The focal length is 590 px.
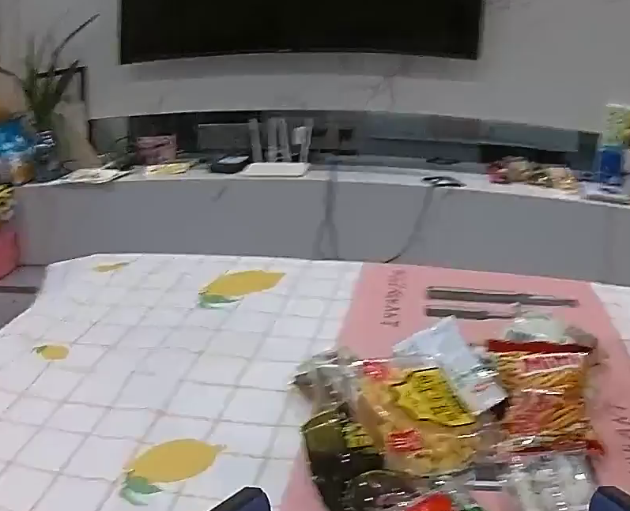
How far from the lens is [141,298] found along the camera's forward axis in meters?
0.662

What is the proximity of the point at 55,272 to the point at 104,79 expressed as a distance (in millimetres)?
1389

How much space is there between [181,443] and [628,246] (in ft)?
5.078

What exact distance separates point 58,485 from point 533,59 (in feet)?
5.791

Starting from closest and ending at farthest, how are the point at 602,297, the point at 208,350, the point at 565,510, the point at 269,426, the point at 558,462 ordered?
the point at 565,510 → the point at 558,462 → the point at 269,426 → the point at 208,350 → the point at 602,297

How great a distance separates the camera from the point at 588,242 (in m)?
1.592

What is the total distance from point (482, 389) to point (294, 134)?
1.567m

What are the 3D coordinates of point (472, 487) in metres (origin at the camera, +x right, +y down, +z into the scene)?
(0.099, 0.148, 0.348)

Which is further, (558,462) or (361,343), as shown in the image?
(361,343)

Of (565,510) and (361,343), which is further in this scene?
(361,343)

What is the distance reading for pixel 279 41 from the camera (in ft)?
5.797

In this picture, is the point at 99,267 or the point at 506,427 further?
the point at 99,267

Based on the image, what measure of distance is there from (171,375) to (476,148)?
156.9 centimetres

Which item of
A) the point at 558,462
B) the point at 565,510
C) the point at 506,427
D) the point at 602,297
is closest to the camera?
the point at 565,510

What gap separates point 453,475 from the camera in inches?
14.16

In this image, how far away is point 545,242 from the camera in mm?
1624

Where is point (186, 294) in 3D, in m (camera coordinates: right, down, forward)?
(-0.148, 0.041, 0.667)

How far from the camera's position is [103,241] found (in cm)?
191.0

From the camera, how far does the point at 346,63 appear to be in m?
1.830

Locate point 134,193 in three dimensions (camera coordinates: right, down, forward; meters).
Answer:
(-0.579, -0.211, 1.836)

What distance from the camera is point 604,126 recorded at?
171.7 cm

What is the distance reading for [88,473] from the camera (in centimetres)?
37.3

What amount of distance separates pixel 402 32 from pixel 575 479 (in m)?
1.592
